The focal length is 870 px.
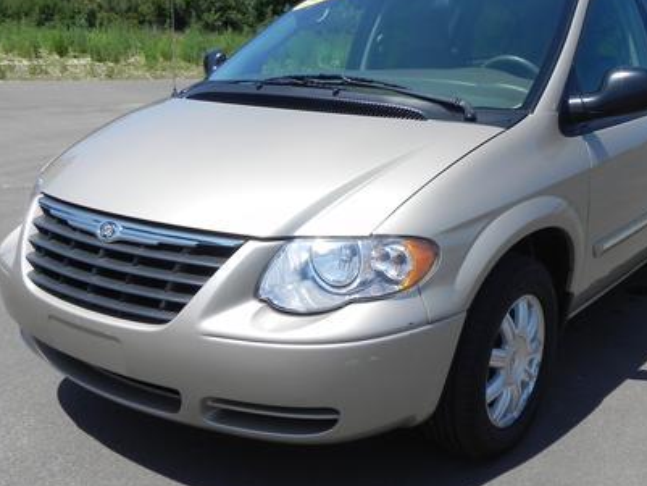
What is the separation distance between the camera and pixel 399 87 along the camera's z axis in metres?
3.45

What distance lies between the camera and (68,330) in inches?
113

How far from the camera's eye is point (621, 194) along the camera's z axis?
146 inches

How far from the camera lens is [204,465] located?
10.2 ft

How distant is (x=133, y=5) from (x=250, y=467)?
42501 millimetres

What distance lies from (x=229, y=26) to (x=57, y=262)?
53.1 metres

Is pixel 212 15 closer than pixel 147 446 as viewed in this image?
No

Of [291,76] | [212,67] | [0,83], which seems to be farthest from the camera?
[0,83]

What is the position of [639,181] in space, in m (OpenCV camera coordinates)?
(1.46, -0.28, 3.90)

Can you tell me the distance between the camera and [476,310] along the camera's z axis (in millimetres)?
2785

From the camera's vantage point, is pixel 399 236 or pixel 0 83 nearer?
pixel 399 236

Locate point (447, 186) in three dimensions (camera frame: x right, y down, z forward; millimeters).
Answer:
(392, -178, 2708)

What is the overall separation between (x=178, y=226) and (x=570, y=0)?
2066mm

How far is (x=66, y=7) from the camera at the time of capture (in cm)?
3877

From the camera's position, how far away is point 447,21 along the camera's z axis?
3.82 metres

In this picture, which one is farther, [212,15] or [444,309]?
[212,15]

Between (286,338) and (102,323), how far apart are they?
2.08 feet

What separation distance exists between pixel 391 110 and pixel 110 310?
1.24 meters

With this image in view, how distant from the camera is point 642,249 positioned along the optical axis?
421cm

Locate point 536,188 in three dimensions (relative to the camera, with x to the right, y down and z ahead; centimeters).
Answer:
(76, -20, 303)

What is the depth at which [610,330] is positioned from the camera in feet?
14.6

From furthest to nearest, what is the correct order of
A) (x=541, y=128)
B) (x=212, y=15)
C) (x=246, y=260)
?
(x=212, y=15)
(x=541, y=128)
(x=246, y=260)

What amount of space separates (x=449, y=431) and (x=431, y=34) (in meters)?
1.82
